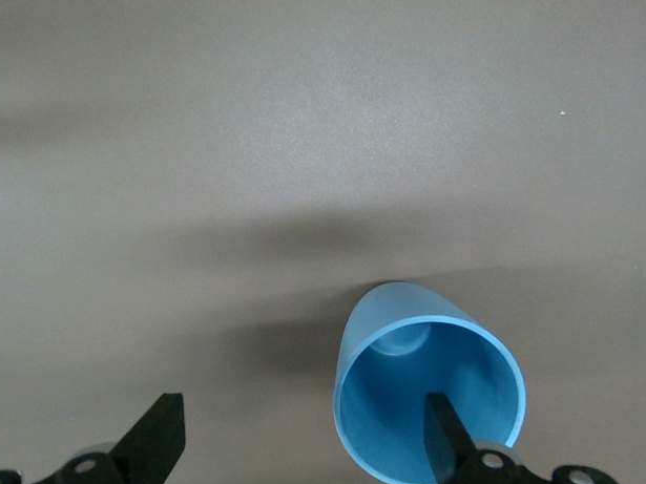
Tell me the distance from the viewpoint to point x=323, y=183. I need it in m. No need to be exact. 0.25 m
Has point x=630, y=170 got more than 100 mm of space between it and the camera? yes
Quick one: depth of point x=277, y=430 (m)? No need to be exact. 0.29 m
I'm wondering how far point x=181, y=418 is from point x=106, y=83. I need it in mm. 203 mm
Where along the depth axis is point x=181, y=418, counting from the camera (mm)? 149 mm
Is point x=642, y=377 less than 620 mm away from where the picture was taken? yes
